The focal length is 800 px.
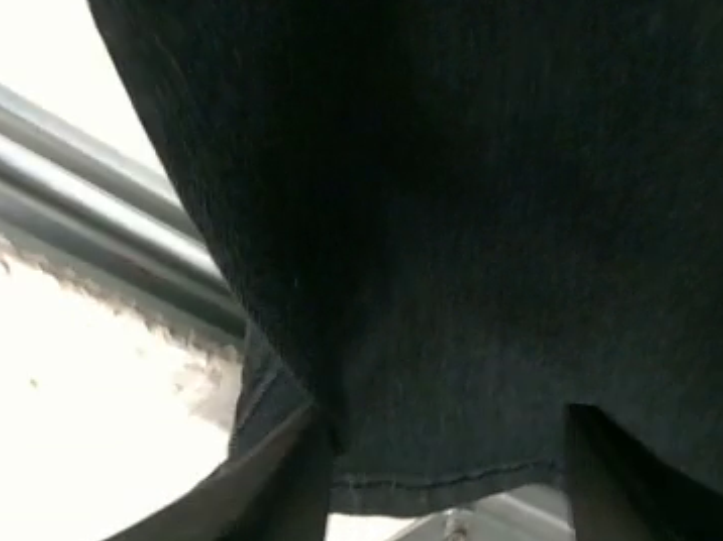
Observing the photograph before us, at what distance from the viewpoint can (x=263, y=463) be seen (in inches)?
4.41

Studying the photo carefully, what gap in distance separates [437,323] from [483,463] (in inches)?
1.84

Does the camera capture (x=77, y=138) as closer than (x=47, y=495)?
Yes

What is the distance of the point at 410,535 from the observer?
0.243 meters

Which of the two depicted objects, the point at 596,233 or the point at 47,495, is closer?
the point at 596,233

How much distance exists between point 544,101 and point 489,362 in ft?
0.209

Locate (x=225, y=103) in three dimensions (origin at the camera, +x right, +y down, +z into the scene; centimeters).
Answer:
(-2.3, -2.9, 14.3)

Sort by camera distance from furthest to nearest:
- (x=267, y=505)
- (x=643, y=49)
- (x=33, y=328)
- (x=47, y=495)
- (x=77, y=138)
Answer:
(x=47, y=495), (x=33, y=328), (x=77, y=138), (x=643, y=49), (x=267, y=505)

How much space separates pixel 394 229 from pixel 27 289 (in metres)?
0.096

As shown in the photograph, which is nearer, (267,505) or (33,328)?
(267,505)

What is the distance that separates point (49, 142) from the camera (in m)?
0.177

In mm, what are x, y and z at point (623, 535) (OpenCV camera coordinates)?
(32, 32, 93)

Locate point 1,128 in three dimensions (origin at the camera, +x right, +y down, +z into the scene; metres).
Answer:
(-0.075, -0.030, 0.176)

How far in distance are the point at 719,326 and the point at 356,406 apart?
0.088 meters

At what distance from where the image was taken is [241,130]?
0.146 m

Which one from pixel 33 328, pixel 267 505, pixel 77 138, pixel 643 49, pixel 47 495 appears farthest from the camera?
pixel 47 495

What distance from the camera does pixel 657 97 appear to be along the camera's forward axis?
148 mm

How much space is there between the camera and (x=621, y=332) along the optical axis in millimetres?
179

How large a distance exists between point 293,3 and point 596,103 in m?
0.059

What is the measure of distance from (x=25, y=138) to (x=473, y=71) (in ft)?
0.317

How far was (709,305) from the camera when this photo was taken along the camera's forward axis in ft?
0.575

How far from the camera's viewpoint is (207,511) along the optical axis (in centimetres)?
9.5

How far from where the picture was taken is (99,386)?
227 millimetres
